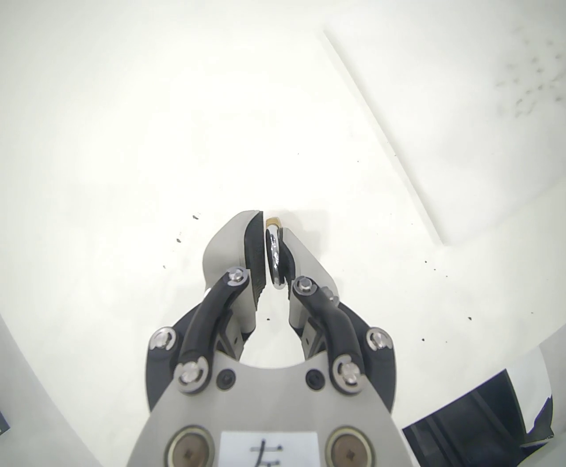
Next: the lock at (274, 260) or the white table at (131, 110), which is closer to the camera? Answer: lock
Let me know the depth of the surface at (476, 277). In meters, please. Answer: 0.166
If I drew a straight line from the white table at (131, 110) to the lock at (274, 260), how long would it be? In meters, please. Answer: 0.167
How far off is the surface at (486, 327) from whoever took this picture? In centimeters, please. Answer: 17.0
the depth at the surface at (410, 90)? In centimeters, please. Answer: 15.4
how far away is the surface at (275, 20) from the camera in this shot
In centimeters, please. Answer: 15.4
